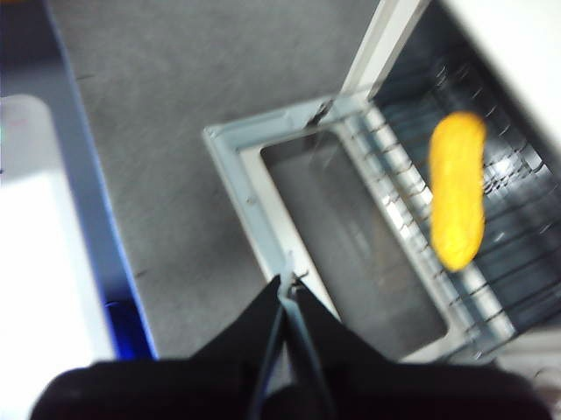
(1) Can you estimate how long the corn seen at 458,188 is? Report lengths in mm.
Solution: 131
(2) Depth estimate for the corn seen at 458,188, please. Report lengths in mm.
Solution: 303
